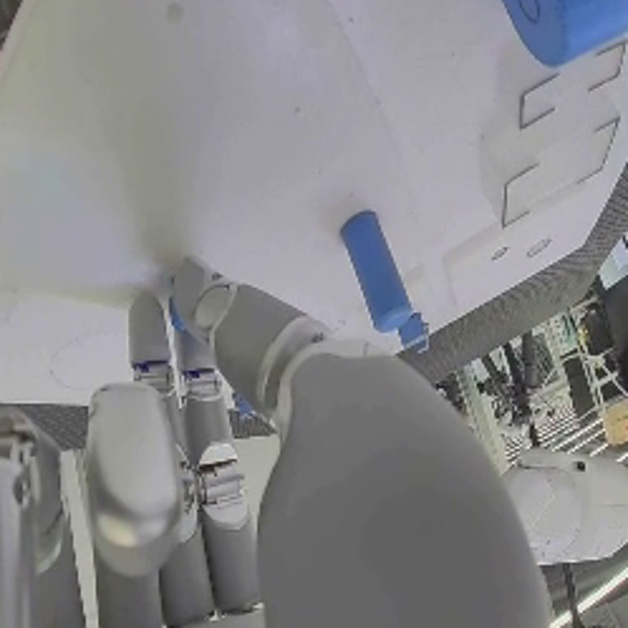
- Report the depth value at the surface at (384, 258). Answer in millimetres. Roughly is fine.
- about 135 mm
- Distance, the board at pixel (235, 87) to the upright peg at pixel (374, 276)? Answer in millimetres. Roughly is fine.
- about 73 mm
- Roughly how far is the surface at (97, 334) from the surface at (397, 74) in the actual scene? Answer in millimetres. Roughly is fine.
- about 157 mm
- Who's closer to the camera, the upright peg at pixel (374, 276) or the board at pixel (235, 87)?
- the board
- Based on this photo, what's the distance between the surface at (145, 203) and the surface at (384, 258)? Answer in millimetres. Roughly is fine.
- about 89 mm
- Measure how much further back the surface at (97, 334) is relative to the surface at (397, 74). Answer in millimetres. Roughly is fine.
- about 45 mm
- what depth is the surface at (356, 301) at
Answer in millimetres. Roughly is fine.
- about 233 mm
- Find the depth of the surface at (150, 129). Answer in millimetres. Roughly is fine.
- about 88 mm
